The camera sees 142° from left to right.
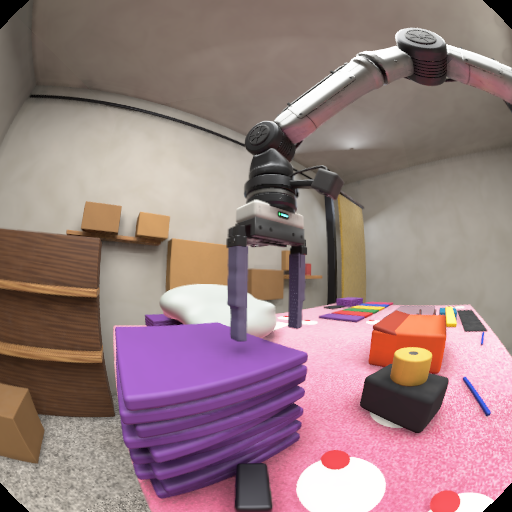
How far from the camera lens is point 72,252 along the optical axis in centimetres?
82.7

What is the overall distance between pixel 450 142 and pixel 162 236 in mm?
3258

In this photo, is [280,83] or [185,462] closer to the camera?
[185,462]

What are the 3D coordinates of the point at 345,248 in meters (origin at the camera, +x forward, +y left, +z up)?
(2.175, -1.010, 0.085)

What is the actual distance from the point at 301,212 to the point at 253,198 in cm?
242.9

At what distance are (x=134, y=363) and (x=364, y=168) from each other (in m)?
3.232

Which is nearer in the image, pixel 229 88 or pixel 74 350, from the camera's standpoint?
pixel 74 350

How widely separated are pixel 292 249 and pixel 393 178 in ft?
10.398

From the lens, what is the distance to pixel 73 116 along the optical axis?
926 millimetres

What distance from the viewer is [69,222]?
3.287ft

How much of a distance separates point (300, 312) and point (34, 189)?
71.26 inches

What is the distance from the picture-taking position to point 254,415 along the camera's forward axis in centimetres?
14.3

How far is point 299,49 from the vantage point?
36.10 inches

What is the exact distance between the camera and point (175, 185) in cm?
154.2

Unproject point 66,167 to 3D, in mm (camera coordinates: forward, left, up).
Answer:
(959, 1399, 653)

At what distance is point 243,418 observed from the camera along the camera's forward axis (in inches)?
5.39

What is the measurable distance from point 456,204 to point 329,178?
118.24 inches

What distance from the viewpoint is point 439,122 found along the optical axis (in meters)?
1.221

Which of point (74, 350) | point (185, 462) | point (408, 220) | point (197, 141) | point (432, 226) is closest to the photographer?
point (185, 462)

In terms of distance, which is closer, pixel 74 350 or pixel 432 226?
pixel 74 350

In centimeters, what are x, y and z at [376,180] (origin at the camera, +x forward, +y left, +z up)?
(267.7, -187.3, 117.3)

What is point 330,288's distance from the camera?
8.199ft

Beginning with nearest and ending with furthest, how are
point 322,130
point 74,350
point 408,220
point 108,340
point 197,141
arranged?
point 74,350, point 108,340, point 197,141, point 322,130, point 408,220
